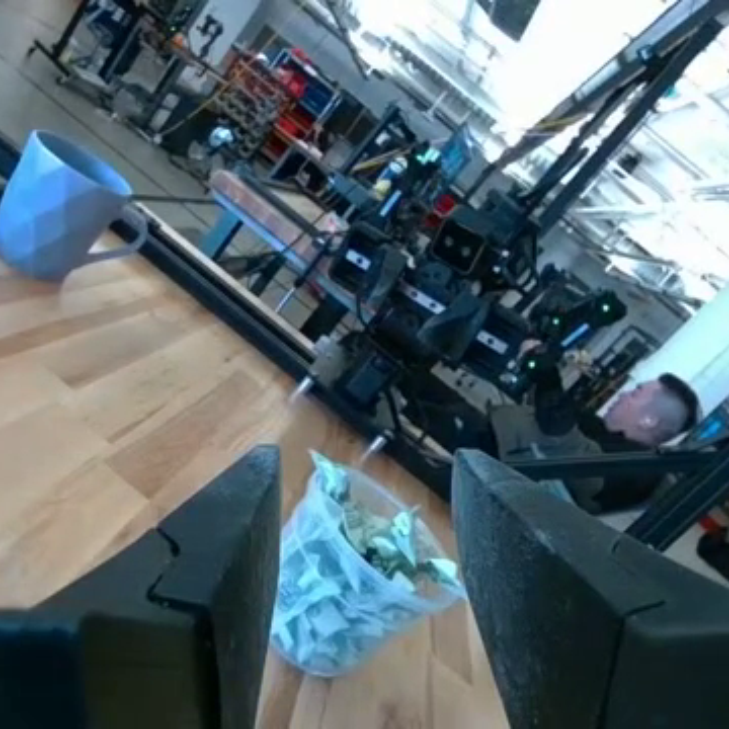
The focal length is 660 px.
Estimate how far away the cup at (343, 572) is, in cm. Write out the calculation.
Actual size ≈ 8.7 cm
Edges: (299, 501), (386, 640)
Size in pixels = √((386 - 299)² + (640 - 501)²) = 164 px
Distance = focal length · actual size / size in pixels = 660 · 8.7 / 164 = 35.0 cm
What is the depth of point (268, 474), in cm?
9.8
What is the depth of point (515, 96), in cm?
446.3
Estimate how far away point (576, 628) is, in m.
0.070
